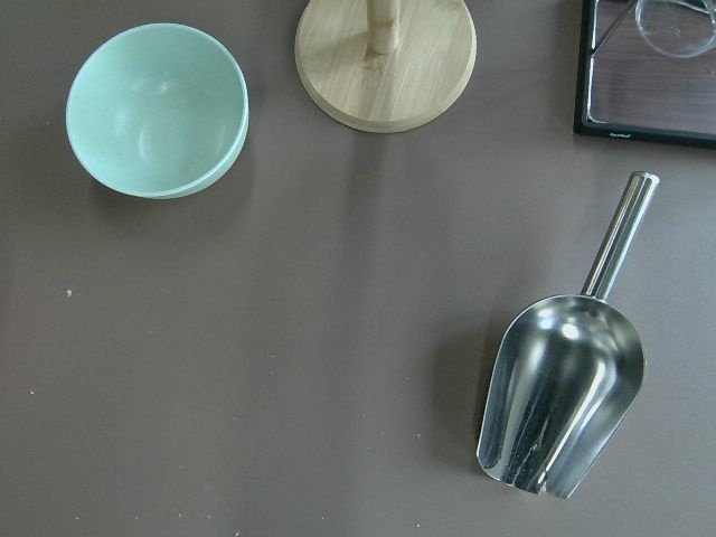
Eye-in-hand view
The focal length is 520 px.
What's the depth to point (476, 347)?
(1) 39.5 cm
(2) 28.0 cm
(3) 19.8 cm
(1)

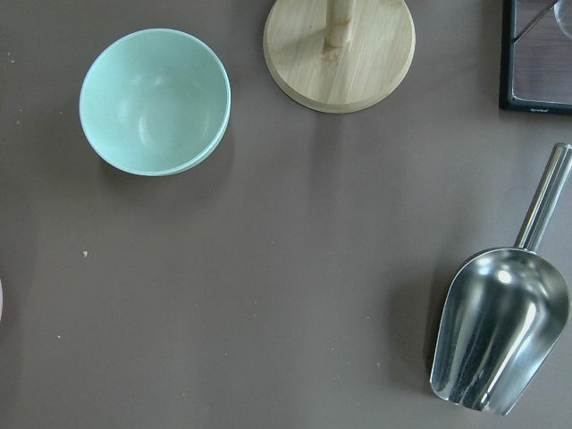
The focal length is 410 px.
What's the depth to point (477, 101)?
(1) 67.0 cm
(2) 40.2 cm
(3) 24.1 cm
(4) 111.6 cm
(2)

